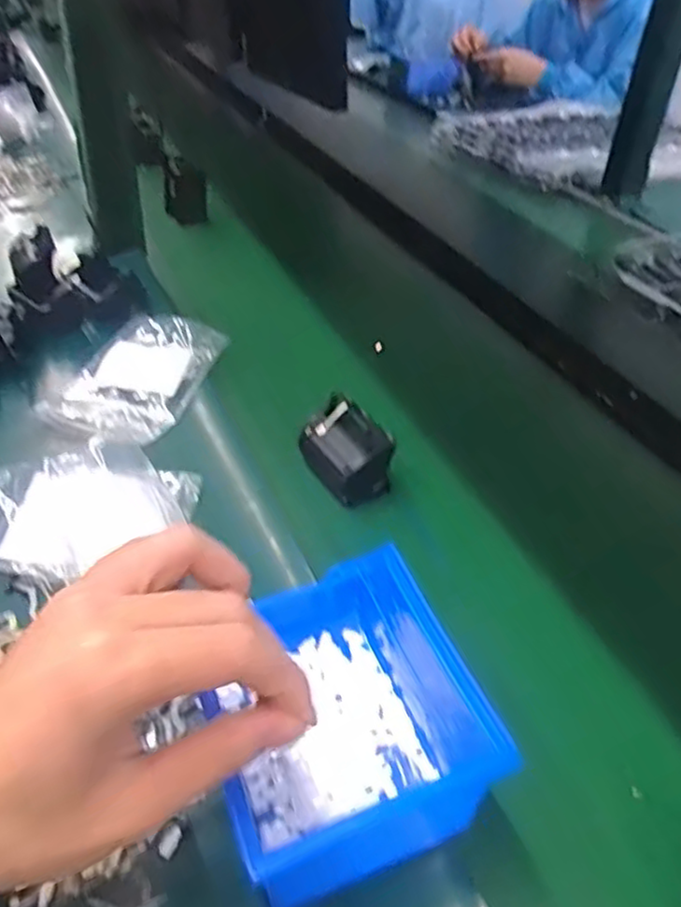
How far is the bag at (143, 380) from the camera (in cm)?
55.4
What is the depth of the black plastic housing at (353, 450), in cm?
48.2
